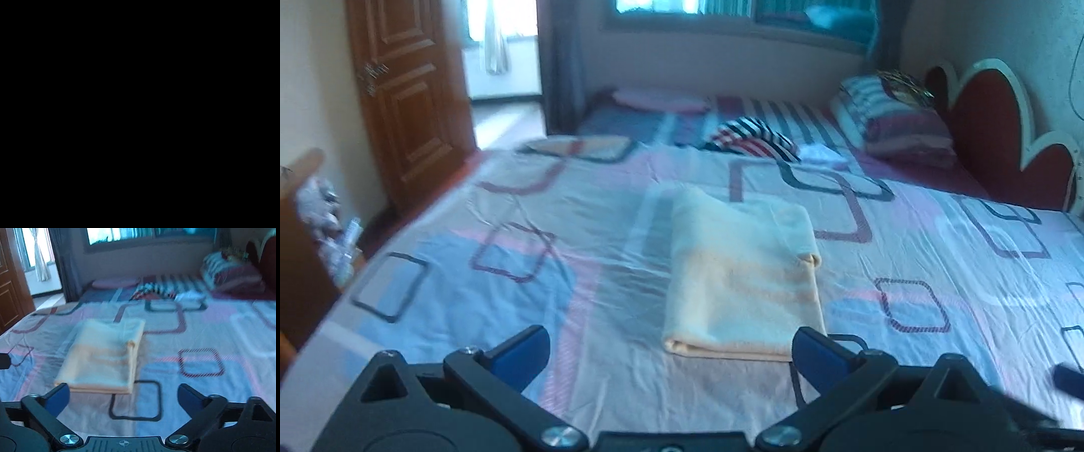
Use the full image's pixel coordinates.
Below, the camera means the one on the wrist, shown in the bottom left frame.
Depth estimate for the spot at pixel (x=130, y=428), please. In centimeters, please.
32.2 cm.
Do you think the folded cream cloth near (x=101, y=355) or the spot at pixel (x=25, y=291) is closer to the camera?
The folded cream cloth near (x=101, y=355).
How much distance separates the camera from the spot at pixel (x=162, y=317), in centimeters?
68.3 cm.
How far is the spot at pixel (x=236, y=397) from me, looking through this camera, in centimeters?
34.8 cm.
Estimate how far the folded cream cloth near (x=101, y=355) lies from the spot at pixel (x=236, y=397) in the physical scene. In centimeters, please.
33.7 cm.
